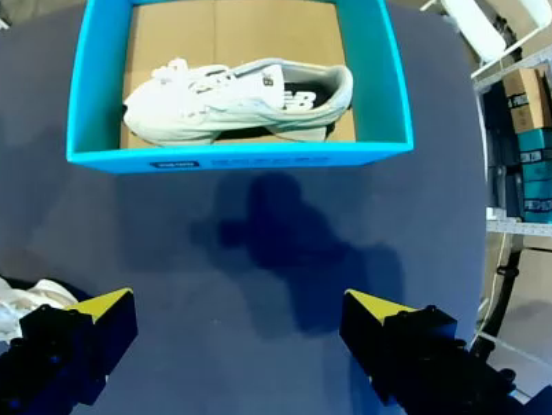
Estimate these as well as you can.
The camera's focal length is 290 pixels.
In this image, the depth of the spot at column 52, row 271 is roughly 35.6 cm.
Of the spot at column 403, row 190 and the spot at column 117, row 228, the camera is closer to the spot at column 117, row 228.
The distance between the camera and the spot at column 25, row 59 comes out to 33.1 cm.
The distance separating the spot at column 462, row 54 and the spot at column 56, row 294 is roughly 89.1 cm.
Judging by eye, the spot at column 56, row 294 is 33.4 cm from the camera.
